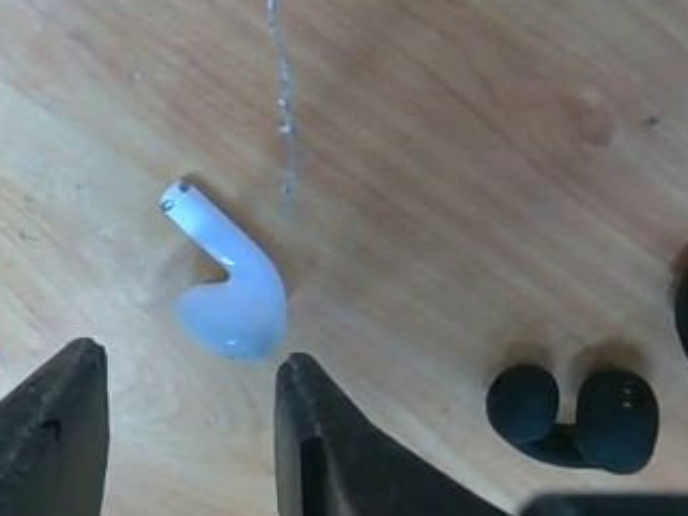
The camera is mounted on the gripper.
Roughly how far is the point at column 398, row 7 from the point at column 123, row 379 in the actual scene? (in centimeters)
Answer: 9 centimeters
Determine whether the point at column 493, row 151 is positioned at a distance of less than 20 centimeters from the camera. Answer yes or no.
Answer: Yes
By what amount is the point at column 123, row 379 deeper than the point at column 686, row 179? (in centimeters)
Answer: 3 centimeters
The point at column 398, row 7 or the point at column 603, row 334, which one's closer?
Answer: The point at column 398, row 7
